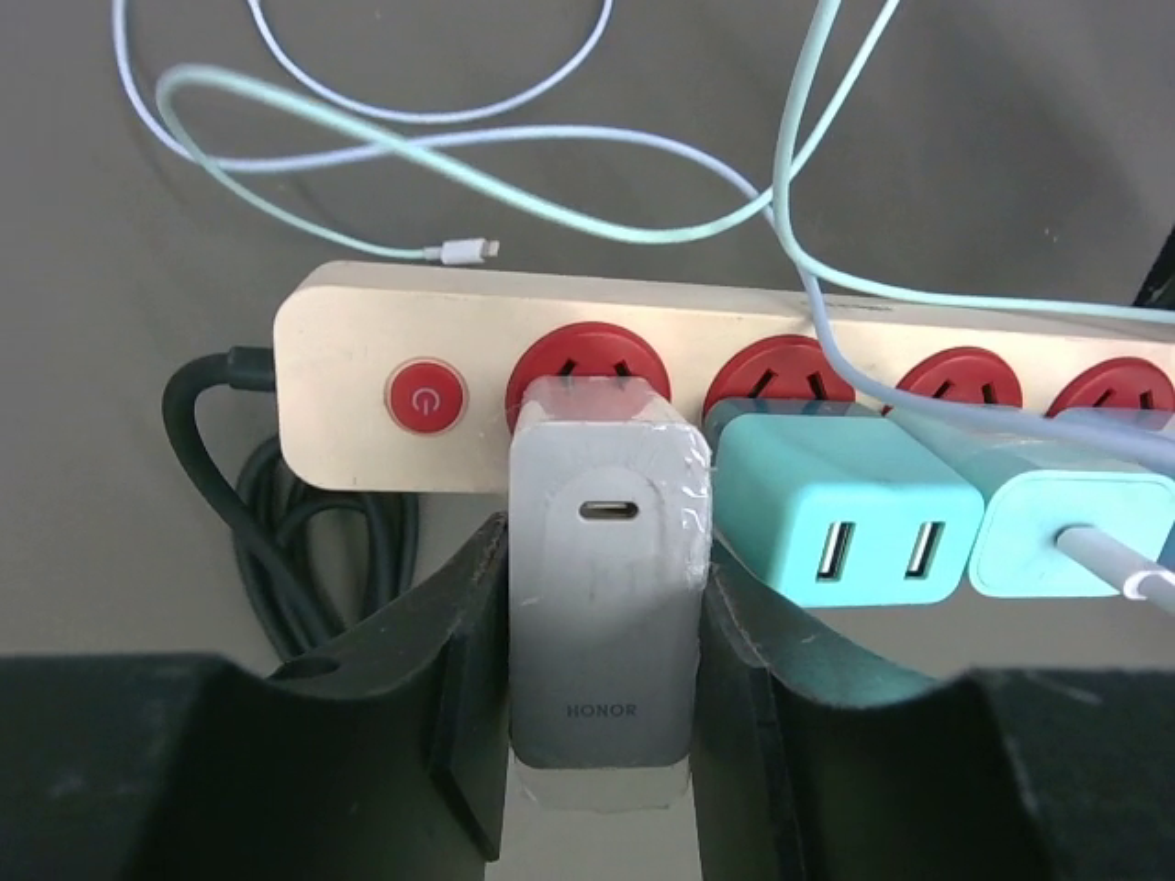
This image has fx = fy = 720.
**Question:** Tell me how far it is between the round switch located at x=426, y=390 and the beige power strip located at x=450, y=331.
**Answer:** Looks like 13 millimetres.

**Question:** Is the round switch located at x=426, y=390 small enough across to fit a 40 millimetres opening?
**Answer:** yes

**Question:** How far back from the lens is the beige power strip located at x=450, y=331?
**Answer:** The camera is 147 millimetres from the beige power strip located at x=450, y=331.

